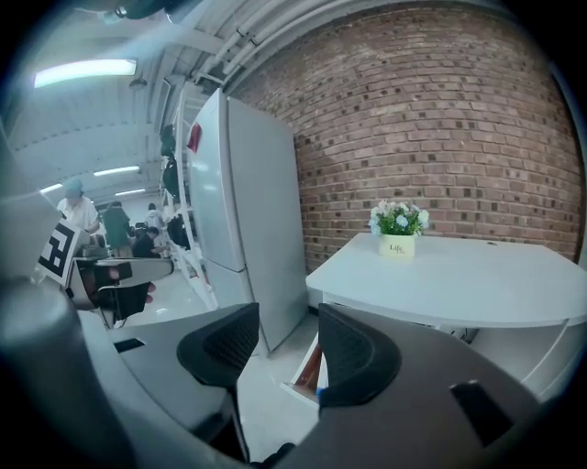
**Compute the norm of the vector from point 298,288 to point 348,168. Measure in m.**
0.868

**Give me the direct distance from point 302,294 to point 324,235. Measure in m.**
0.482

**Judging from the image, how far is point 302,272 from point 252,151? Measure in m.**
0.832

